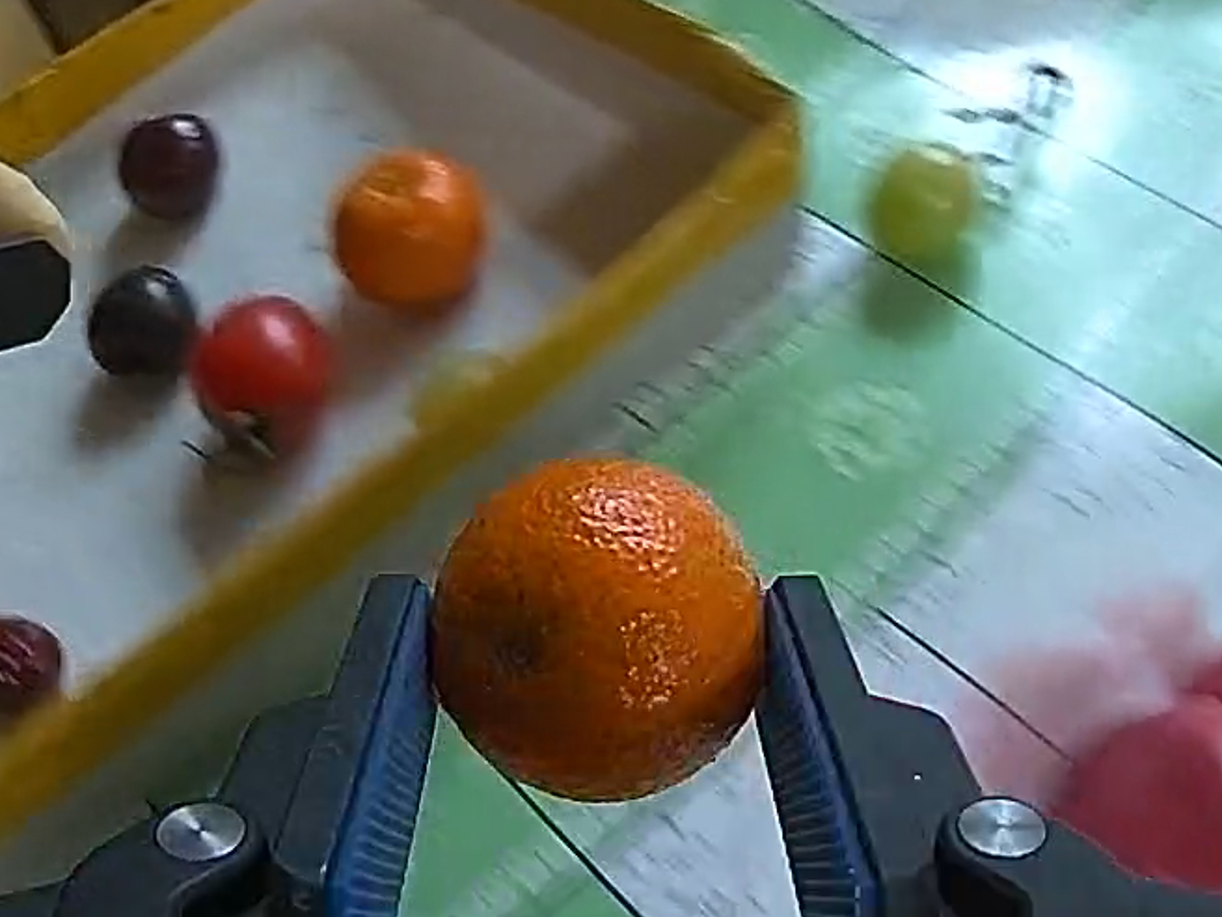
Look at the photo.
Query: Sorting the orange at x=600, y=599 and the tomato at x=259, y=364 by pixel row counted from the top, smallest first, which ends up first in the list: the orange at x=600, y=599 or the tomato at x=259, y=364?
Result: the tomato
Query: If the photo were flipped upside down, which of the orange at x=600, y=599 or the tomato at x=259, y=364 would end up nearer the bottom edge?
Result: the tomato
Query: To slide the tomato at x=259, y=364 toward the orange at x=600, y=599, which way do I push it, left or right, from the camera's view?
Result: right
Query: Which side of the orange at x=600, y=599 needs a block so the tomato at x=259, y=364 can't slide sideways into it, right or left, from the camera's view?
Result: left
Query: Would the orange at x=600, y=599 take up more of the picture if it were relocated to the tomato at x=259, y=364's position?
Result: no
